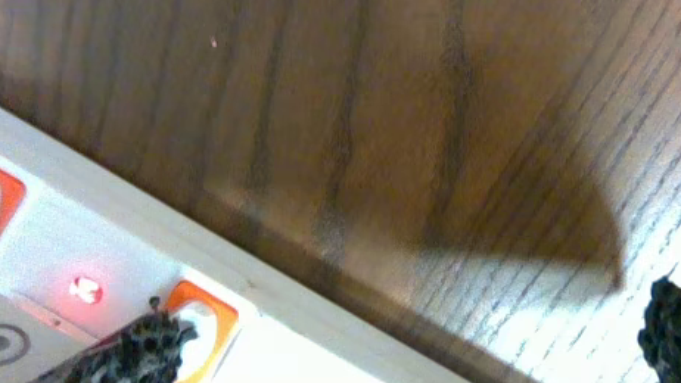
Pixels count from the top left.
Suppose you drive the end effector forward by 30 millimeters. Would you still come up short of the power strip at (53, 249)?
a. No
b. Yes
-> a.
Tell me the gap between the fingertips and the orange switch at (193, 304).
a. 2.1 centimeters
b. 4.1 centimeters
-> b.
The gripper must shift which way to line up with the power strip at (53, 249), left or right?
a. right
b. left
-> b.
